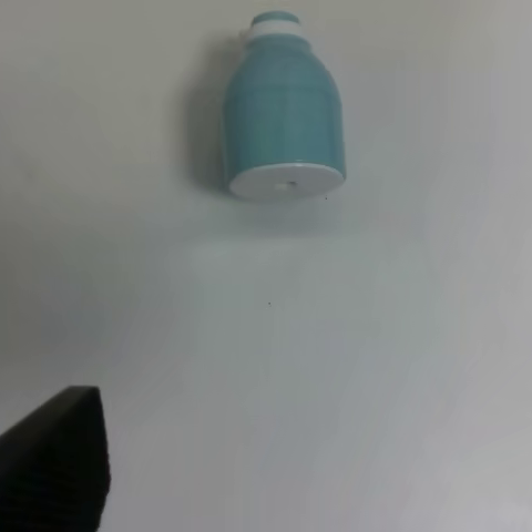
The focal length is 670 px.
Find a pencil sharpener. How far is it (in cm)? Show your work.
Location: (283, 109)
Endpoints: (222, 108), (340, 101)
Size in pixels = sqrt((340 - 222)**2 + (108 - 101)**2) = 118 px
Real size ~ 5.9 cm
Distance from the camera = focal length * real size / size in pixels = 670 * 5.9 / 118 = 33.5 cm
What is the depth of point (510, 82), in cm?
43.4
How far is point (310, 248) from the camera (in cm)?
39.8
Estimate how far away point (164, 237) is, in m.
0.389
